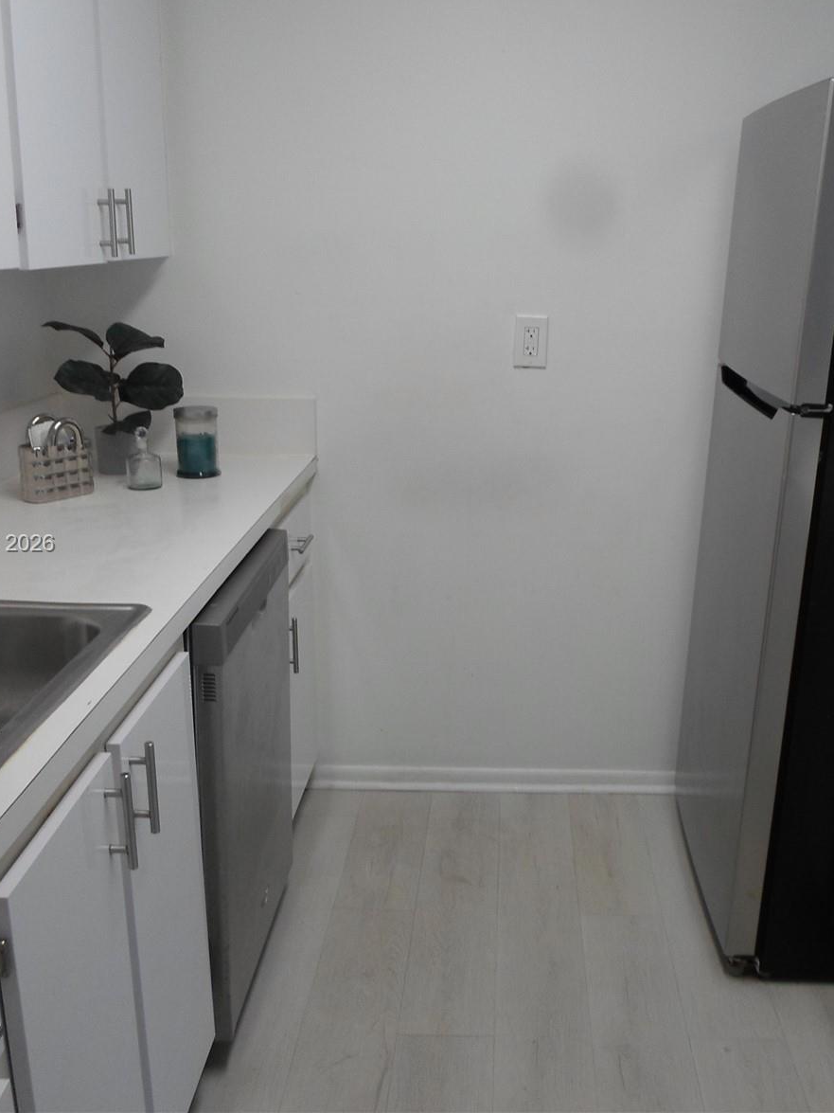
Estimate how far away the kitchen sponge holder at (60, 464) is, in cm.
224.5
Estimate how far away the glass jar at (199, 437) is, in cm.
247.2
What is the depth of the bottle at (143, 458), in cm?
235.2
